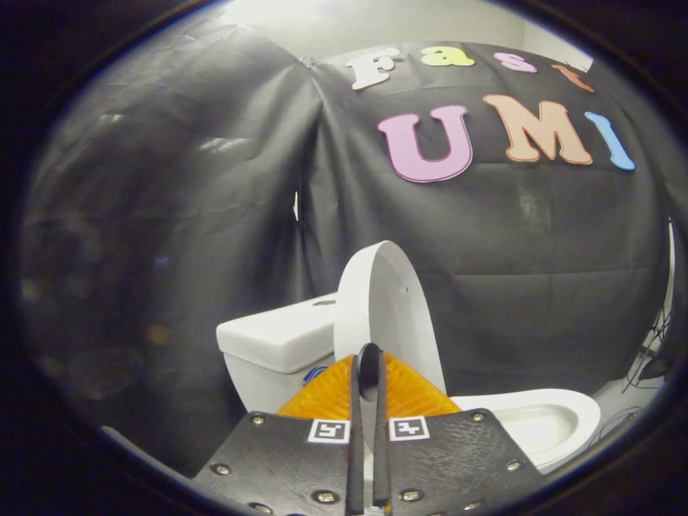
What is the depth value of the point at x=208, y=204? Roughly is fine.

about 18 inches

When you look at this photo, can you tell me which of the two, the point at x=400, y=378 or the point at x=235, y=198, is positioned farther away from the camera that took it?

the point at x=235, y=198

Which one's nearer, the point at x=254, y=168 or the point at x=211, y=322?

the point at x=211, y=322

Estimate the camera's range to the point at x=499, y=367. Roughly is fine.

about 21 inches

